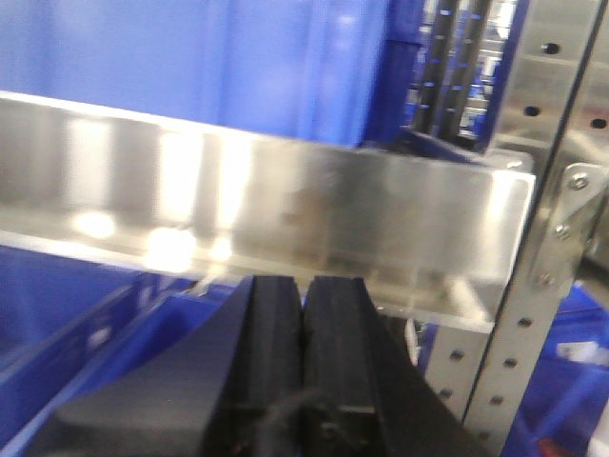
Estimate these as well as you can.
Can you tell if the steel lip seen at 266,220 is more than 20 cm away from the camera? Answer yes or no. Yes.
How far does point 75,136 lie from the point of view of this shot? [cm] 29.2 cm.
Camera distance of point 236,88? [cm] 31.6 cm.
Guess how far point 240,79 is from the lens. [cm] 31.5 cm.
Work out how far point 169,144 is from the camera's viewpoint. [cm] 28.4 cm.
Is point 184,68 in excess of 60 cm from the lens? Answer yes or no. No.
